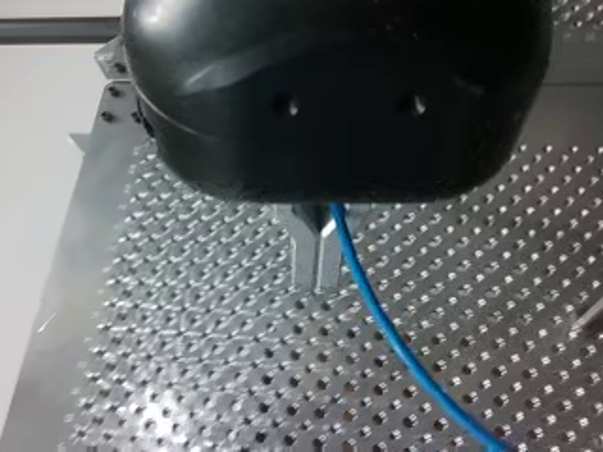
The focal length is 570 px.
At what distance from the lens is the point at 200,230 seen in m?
0.48

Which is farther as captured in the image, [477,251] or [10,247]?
[10,247]

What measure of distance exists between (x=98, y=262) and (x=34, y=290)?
5.9cm

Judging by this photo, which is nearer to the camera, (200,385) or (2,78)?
(200,385)

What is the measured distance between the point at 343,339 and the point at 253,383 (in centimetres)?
7.3

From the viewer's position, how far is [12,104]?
0.58 metres

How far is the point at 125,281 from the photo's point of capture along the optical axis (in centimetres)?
45.9

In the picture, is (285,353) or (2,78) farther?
(2,78)

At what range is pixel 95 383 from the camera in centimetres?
42.3

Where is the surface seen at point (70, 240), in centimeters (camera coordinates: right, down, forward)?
(-19.7, 1.2, 48.1)

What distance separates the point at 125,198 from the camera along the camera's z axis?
497 mm

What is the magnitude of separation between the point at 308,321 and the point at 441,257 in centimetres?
11.4

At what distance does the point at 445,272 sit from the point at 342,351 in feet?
0.33

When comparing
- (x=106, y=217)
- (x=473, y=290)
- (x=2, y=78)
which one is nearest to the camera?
(x=473, y=290)

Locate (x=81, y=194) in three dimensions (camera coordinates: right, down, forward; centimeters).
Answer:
(-19.6, -2.8, 50.2)

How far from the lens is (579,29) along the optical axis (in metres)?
0.54

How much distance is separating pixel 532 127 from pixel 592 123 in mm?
48

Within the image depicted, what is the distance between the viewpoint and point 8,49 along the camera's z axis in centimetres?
62.8

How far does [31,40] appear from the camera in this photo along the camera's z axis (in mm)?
651

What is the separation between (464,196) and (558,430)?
184 mm

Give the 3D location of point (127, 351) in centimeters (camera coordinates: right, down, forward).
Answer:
(-13.4, 9.6, 43.2)

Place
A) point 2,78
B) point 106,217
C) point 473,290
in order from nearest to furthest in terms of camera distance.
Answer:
point 473,290 < point 106,217 < point 2,78

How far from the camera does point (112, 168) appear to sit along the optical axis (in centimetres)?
51.4
